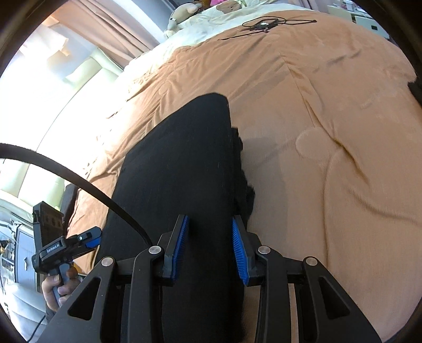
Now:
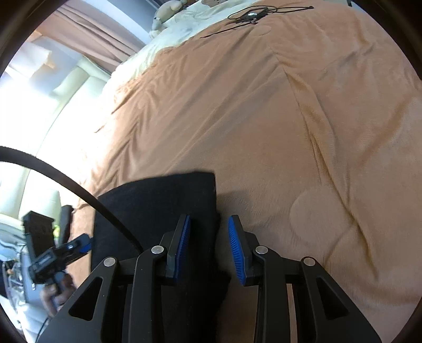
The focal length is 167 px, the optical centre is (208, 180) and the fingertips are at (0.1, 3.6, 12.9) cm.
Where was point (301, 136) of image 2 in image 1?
[299, 102]
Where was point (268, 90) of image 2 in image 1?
[276, 78]
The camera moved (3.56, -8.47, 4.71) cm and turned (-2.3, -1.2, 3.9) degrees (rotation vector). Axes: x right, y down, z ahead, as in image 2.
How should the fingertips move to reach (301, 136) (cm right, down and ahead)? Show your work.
Match in image 1: (299, 102)
Lens distortion: too large to triangulate
Depth by eye ~ 14.3 cm
Right of the camera ~ 9.3 cm
Down from the camera ~ -4.3 cm
From the fingertips = (right, down, depth) - fingertips = (9.3, -4.3, 14.3) - (0.1, 3.6, 12.9) = (9.2, -7.9, 1.4) cm
Would the fingertips close on that exact spot? no
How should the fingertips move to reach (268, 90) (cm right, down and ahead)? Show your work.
Match in image 1: (276, 78)
Lens distortion: too large to triangulate
Depth by eye ~ 18.5 cm
Right of the camera ~ 7.9 cm
Down from the camera ~ -11.8 cm
From the fingertips = (right, down, depth) - fingertips = (7.9, -11.8, 18.5) - (0.1, 3.6, 12.9) = (7.8, -15.4, 5.6) cm
Would the fingertips close on that exact spot? no
